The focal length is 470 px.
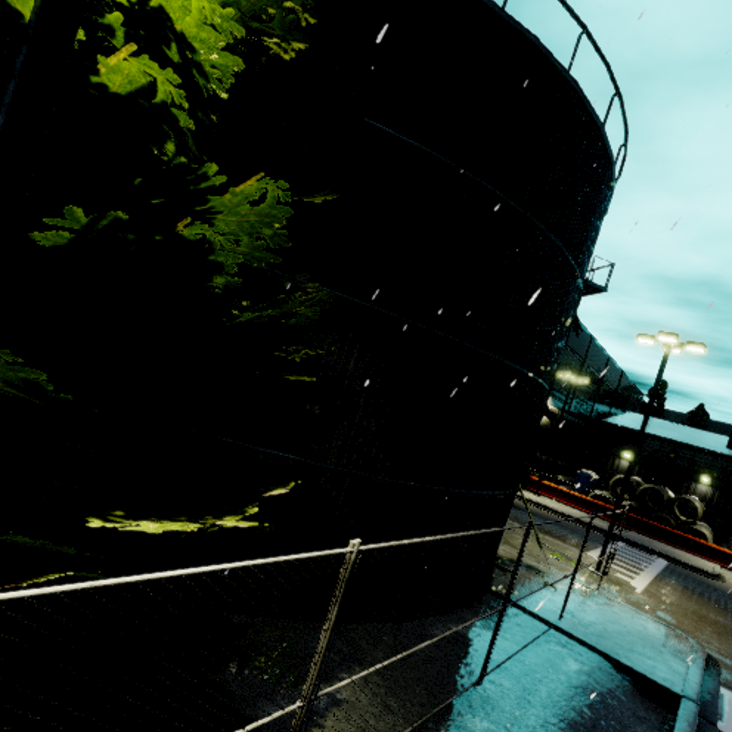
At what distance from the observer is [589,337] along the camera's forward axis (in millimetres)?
44205

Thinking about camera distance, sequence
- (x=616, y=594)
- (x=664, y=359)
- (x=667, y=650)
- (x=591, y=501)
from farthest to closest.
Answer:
(x=591, y=501) > (x=664, y=359) > (x=616, y=594) > (x=667, y=650)

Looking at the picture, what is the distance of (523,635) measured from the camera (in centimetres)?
1095

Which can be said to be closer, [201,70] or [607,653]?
[201,70]

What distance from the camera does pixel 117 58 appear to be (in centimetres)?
318

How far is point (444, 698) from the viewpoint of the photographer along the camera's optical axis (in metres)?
7.66

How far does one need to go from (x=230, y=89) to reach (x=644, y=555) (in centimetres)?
3069

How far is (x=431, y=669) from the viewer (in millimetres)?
8407

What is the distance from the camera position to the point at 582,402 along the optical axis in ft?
155

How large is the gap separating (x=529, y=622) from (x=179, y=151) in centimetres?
1292

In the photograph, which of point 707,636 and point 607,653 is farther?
point 707,636

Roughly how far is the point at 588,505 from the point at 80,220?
127ft

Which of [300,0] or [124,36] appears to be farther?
[300,0]

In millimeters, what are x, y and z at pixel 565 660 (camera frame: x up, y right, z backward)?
(-6728, 4569, -10311)

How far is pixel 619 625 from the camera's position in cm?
1316

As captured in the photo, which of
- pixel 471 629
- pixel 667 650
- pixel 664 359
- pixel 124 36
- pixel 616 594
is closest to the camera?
pixel 124 36

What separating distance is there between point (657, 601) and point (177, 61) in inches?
877

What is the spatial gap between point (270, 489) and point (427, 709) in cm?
522

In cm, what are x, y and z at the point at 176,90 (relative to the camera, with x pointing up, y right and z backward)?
(183, -126, -329)

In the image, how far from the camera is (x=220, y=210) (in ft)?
13.8

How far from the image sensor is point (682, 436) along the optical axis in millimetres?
42403

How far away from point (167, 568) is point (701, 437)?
51.2 meters

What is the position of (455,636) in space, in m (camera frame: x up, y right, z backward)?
(-5.88, 1.95, -9.89)
